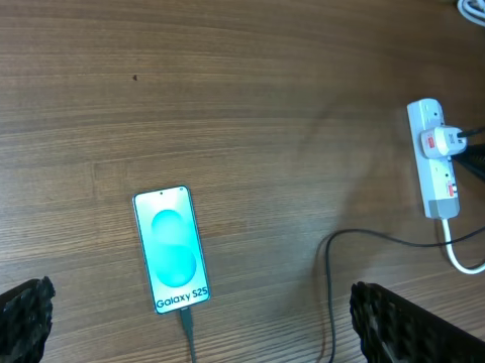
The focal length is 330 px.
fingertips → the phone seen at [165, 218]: 31 centimetres
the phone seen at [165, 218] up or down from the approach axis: down
